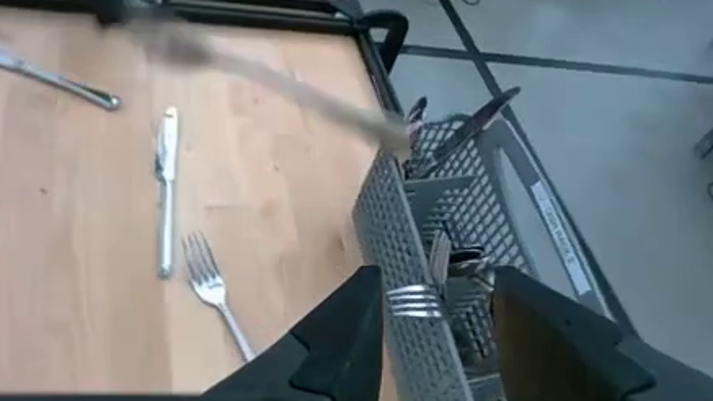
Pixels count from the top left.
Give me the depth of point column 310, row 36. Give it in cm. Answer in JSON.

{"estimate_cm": 79.5}

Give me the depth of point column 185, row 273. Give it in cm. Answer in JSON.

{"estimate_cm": 51.6}

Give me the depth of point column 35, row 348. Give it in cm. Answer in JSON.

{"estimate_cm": 44.1}

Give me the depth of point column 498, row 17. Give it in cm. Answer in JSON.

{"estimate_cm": 273.6}

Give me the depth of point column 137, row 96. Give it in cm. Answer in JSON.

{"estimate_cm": 63.0}

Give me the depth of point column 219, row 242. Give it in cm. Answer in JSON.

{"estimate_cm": 54.7}

